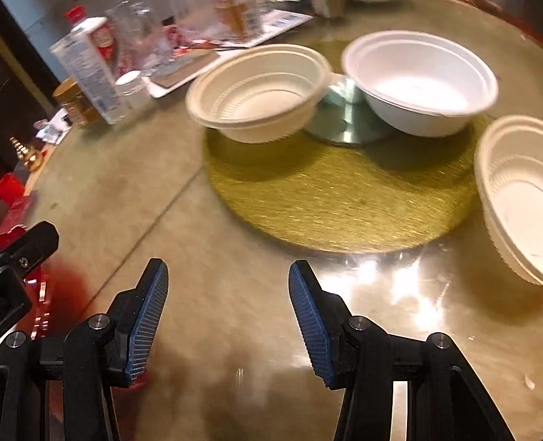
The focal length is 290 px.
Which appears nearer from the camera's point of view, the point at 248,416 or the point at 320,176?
the point at 248,416

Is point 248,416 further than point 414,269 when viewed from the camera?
No

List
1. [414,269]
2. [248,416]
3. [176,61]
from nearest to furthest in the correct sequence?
1. [248,416]
2. [414,269]
3. [176,61]

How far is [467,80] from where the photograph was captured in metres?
0.22

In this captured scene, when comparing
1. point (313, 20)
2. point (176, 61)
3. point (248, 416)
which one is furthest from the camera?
point (313, 20)

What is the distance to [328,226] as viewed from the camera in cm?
22.3

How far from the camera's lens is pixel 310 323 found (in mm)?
96

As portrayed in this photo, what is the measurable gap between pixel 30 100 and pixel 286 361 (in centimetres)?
168.3

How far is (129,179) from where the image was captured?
0.33 meters

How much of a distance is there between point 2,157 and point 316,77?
135.8 cm

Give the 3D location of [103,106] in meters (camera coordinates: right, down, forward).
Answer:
(-0.235, -0.161, 0.343)

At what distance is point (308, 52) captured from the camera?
266mm

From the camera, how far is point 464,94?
0.23 m

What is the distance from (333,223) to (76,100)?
396 millimetres

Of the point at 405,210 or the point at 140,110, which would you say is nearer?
the point at 405,210

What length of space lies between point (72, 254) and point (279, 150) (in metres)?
0.27

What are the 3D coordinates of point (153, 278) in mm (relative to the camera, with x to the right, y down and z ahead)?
(-43, 22, 101)

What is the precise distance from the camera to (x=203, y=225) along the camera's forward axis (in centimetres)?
27.3

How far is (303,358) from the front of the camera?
0.19 m

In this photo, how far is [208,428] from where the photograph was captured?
175 mm

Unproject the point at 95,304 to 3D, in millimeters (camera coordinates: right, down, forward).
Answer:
(-172, 89, 247)

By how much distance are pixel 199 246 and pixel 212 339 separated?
0.09m

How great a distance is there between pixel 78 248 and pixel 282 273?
243 mm
